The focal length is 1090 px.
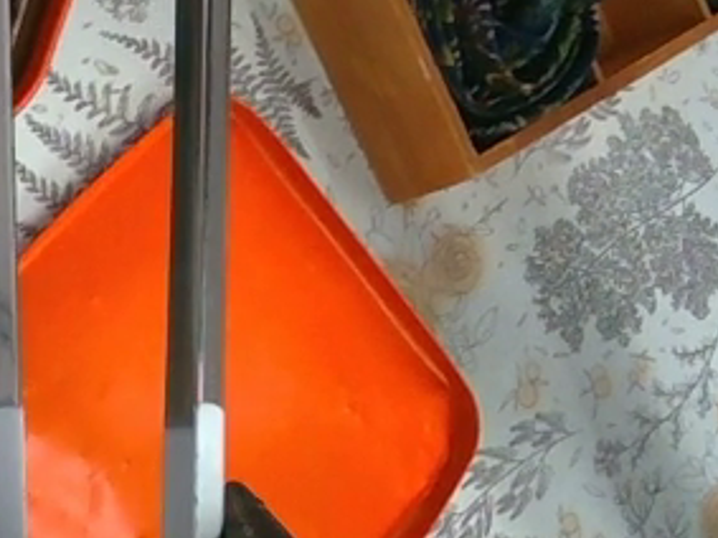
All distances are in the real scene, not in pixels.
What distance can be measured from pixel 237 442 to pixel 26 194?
0.117 metres

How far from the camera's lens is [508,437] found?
0.488 meters

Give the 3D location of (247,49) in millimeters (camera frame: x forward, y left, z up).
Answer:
(436, 45, 85)

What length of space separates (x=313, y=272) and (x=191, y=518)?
315 millimetres

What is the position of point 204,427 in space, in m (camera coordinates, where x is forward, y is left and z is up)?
(0.121, 0.017, -0.018)

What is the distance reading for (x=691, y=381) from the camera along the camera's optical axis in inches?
22.55

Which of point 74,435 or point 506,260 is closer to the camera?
point 74,435

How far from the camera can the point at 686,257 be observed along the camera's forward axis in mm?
587

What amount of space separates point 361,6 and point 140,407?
17.5cm

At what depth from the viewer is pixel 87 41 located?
390 millimetres

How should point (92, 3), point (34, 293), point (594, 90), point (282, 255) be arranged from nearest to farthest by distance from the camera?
point (34, 293) < point (92, 3) < point (282, 255) < point (594, 90)

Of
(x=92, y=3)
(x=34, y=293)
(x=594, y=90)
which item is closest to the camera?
(x=34, y=293)

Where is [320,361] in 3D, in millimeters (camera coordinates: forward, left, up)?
(427, 16, -36)

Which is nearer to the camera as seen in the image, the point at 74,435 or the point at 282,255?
the point at 74,435

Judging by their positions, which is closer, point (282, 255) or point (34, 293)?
point (34, 293)

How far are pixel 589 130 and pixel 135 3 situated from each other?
24.3cm

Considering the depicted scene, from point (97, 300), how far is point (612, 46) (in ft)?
0.955

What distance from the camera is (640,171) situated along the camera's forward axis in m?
0.576

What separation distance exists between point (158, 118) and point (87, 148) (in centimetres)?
3.3

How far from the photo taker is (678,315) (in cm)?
57.6

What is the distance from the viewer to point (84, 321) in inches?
14.38

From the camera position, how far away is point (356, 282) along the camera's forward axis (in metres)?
0.445

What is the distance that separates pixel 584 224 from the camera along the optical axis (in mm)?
543
